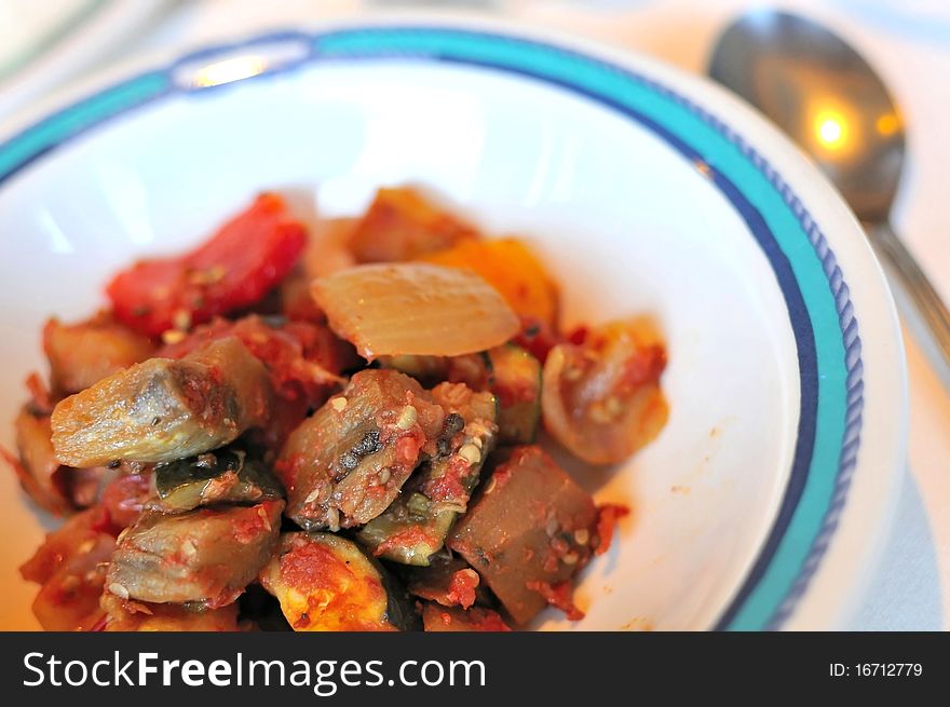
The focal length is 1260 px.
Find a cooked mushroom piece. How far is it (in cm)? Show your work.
Position in the image: (164, 408)
Endpoints: (54, 438), (268, 380)
Size in pixels = √((268 − 54)² + (438 − 380)²) = 222 px
True size ≈ 3.7 cm
Distance from the camera = focal length × true size / size in pixels = 1260 × 3.7 / 222 = 21.0 cm
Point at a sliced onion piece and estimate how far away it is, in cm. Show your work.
Position in the image: (415, 310)
Endpoints: (315, 299), (516, 321)
Size in pixels = √((516 − 315)² + (321 − 299)²) = 202 px
True size ≈ 3.7 cm
Distance from the camera = focal length × true size / size in pixels = 1260 × 3.7 / 202 = 23.1 cm
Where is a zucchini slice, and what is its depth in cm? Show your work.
Position in the image: (438, 480)
Endpoints: (393, 560), (486, 392)
Size in pixels = √((486 − 393)² + (560 − 392)²) = 192 px
True size ≈ 3.3 cm
Distance from the camera = focal length × true size / size in pixels = 1260 × 3.3 / 192 = 21.7 cm
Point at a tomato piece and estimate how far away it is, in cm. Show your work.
Position in the image: (212, 271)
Endpoints: (117, 316), (302, 226)
Size in pixels = √((302 − 117)² + (316 − 226)²) = 206 px
True size ≈ 4.4 cm
Distance from the camera = focal length × true size / size in pixels = 1260 × 4.4 / 206 = 26.9 cm
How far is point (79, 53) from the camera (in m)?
0.311
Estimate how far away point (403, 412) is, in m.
0.212
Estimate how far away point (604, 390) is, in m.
0.241
